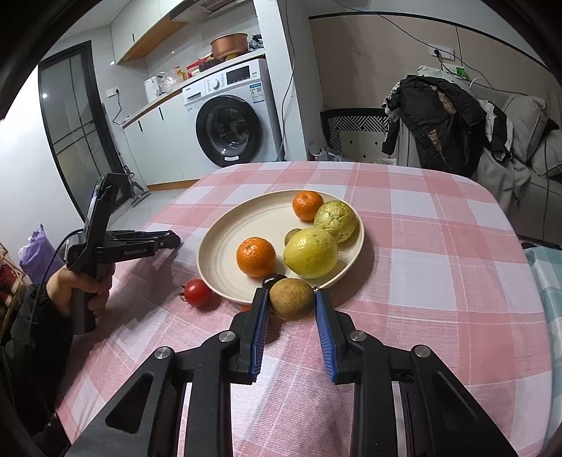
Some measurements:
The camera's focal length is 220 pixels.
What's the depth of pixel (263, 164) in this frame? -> 20.2 inches.
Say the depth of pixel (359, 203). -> 12.2 inches.
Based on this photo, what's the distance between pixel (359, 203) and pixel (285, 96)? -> 36.7 inches.
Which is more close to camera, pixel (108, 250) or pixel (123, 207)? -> Pixel (108, 250).
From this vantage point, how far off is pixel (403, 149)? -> 32.3 inches.
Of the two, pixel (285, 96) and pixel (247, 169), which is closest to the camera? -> Pixel (247, 169).
